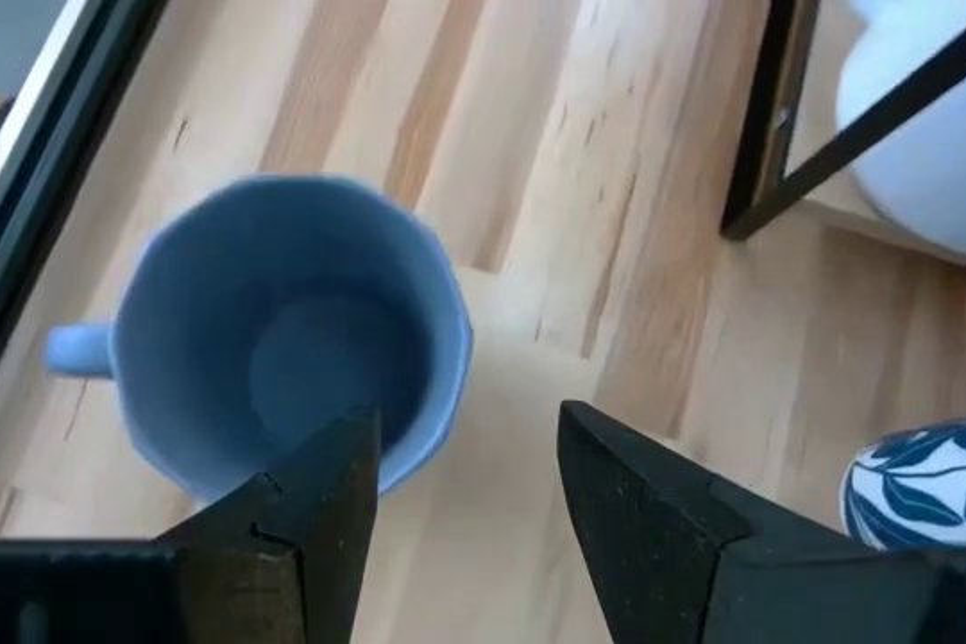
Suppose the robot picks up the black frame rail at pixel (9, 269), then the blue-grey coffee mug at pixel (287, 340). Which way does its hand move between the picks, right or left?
right
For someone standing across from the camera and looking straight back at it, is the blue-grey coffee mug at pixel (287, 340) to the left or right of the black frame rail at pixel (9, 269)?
left
